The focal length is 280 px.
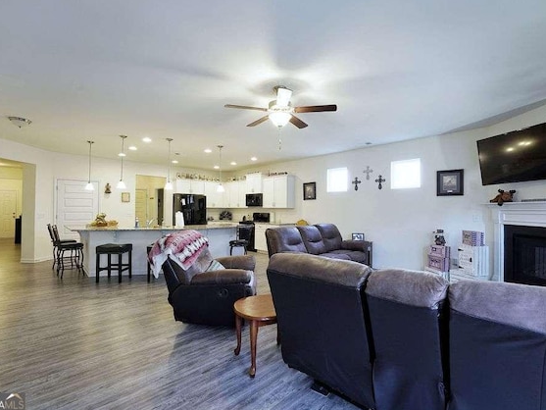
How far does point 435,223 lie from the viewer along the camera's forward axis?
5209 millimetres

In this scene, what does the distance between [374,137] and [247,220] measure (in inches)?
201

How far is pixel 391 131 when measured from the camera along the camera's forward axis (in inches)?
195

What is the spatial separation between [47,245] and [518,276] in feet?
30.7

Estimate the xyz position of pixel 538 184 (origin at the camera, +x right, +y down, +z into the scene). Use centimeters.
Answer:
(363, -28, 382)

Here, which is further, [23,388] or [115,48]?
[115,48]

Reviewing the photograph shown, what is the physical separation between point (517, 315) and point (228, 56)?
8.64 feet

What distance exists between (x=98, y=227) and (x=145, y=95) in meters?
3.28

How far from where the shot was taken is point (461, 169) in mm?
4907

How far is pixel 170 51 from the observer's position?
246cm

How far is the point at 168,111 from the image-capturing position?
13.0 ft

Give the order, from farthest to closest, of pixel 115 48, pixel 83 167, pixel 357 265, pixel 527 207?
1. pixel 83 167
2. pixel 527 207
3. pixel 115 48
4. pixel 357 265

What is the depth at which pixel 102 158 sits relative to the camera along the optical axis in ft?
25.0

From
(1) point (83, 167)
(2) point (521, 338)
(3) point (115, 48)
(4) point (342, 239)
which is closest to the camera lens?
(2) point (521, 338)

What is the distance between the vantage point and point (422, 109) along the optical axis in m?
3.83

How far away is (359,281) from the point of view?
156 centimetres

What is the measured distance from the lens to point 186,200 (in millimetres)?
7761

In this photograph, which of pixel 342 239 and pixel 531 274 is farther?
pixel 342 239

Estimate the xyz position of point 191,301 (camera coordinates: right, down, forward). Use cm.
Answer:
(-85, 101, 297)

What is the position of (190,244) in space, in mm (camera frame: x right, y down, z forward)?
(-934, 450, 3236)

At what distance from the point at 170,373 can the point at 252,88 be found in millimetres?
2868

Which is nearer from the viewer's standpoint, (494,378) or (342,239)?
(494,378)

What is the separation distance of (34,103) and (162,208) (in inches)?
223
